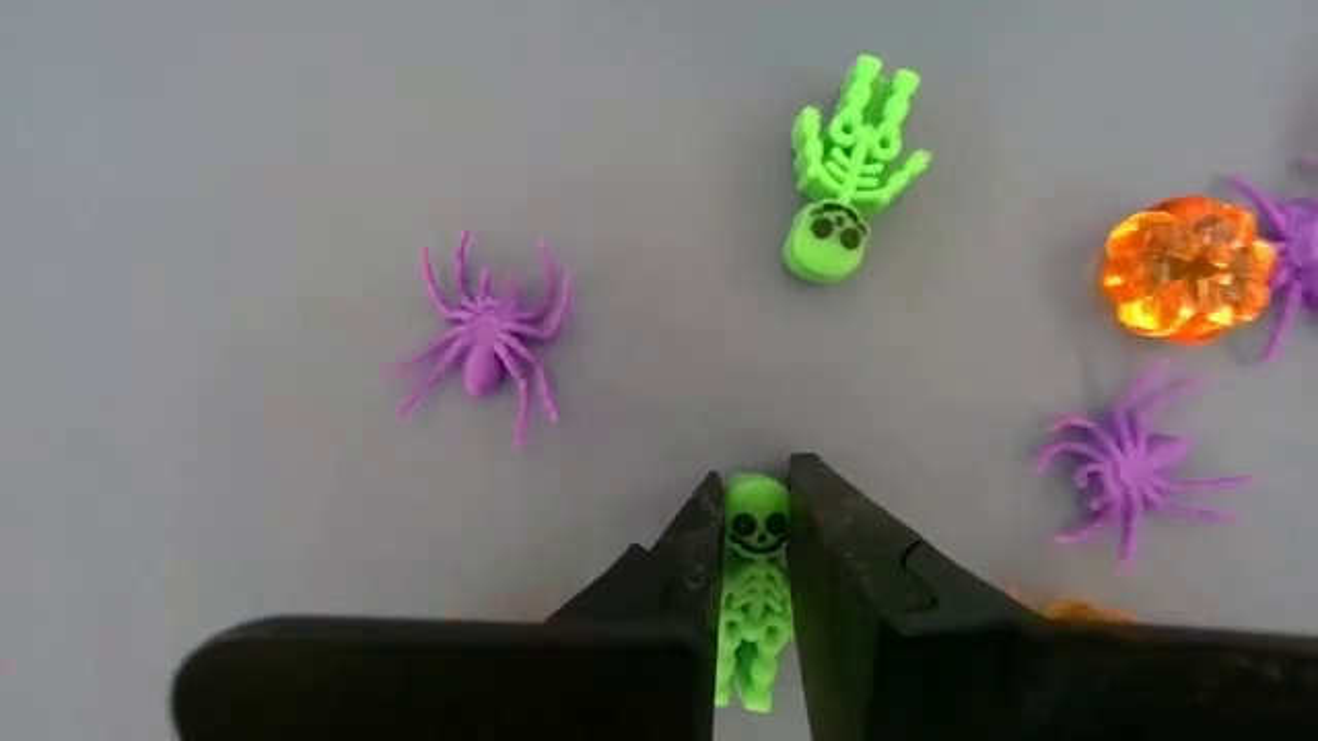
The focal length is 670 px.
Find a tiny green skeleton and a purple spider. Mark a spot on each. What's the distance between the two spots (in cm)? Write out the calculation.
Tiny green skeleton: at (853, 178), depth ≈ 10.0 cm
Purple spider: at (1123, 453), depth ≈ 10.8 cm
Offset across the image ≈ 6.3 cm
Depth offset = 10.8 − 10.0 = 0.8 cm
Total distance = √(offset across the image² + depth offset²) = √(6.3² + 0.8²) = 6.4 cm
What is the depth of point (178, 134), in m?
0.11
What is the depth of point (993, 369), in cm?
10.9
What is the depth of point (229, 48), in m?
0.11
